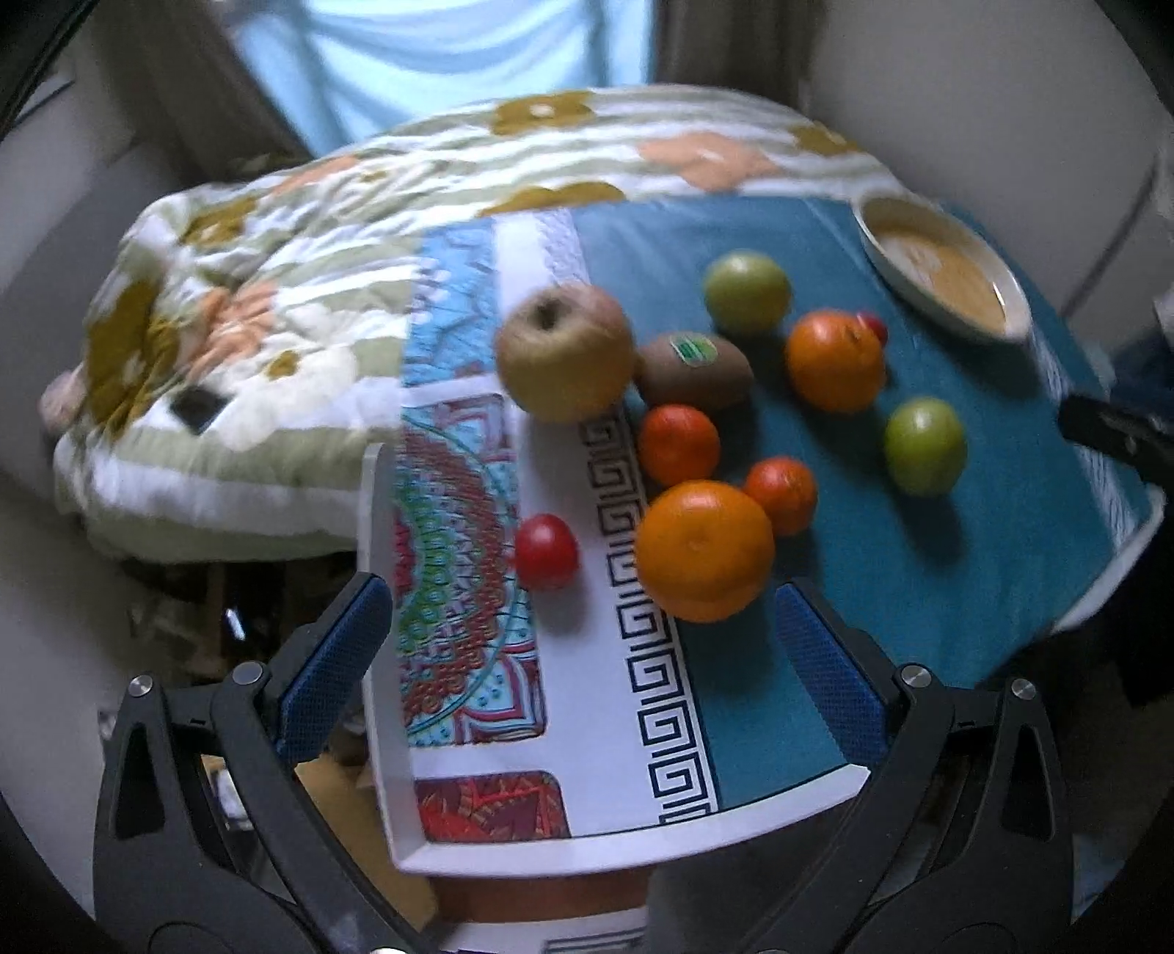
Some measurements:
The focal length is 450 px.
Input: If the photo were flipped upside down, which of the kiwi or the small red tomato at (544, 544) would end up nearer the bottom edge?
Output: the kiwi
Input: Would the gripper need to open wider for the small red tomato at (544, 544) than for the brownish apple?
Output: no
